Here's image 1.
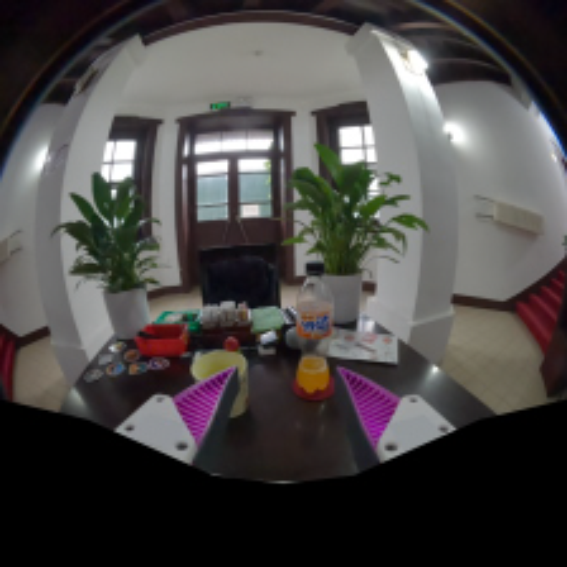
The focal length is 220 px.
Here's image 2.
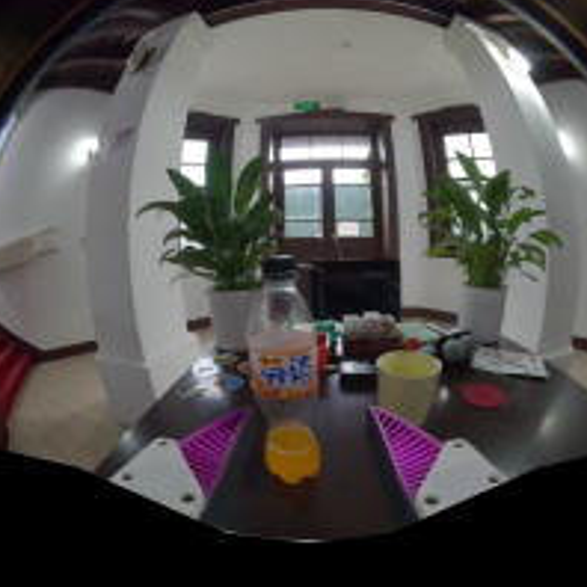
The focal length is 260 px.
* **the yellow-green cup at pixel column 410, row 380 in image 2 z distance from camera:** 0.29 m.
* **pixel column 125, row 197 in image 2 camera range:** 1.02 m.
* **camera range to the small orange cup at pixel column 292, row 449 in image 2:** 0.24 m.
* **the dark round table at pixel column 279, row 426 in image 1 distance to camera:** 0.31 m.
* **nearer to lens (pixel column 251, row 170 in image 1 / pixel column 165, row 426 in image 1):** Pixel column 165, row 426 in image 1.
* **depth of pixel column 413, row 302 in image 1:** 1.17 m.
